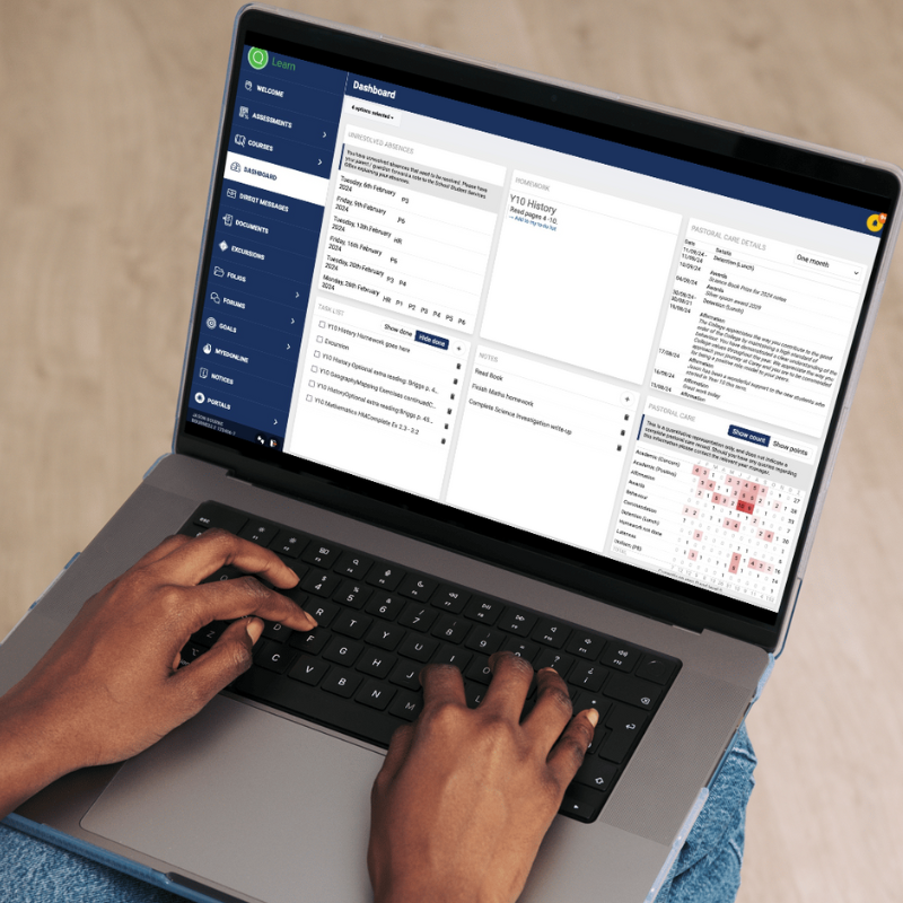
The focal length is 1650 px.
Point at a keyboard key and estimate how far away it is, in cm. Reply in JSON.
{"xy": [622, 731], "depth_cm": 85.1}
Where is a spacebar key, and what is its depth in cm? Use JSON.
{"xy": [318, 706], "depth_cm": 87.0}
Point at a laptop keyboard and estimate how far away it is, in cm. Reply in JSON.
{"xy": [420, 634], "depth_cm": 89.6}
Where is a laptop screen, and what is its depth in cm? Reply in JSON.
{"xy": [527, 316], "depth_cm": 88.3}
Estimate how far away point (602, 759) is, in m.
0.84
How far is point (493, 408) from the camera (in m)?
0.90
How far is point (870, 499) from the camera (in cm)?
118.6
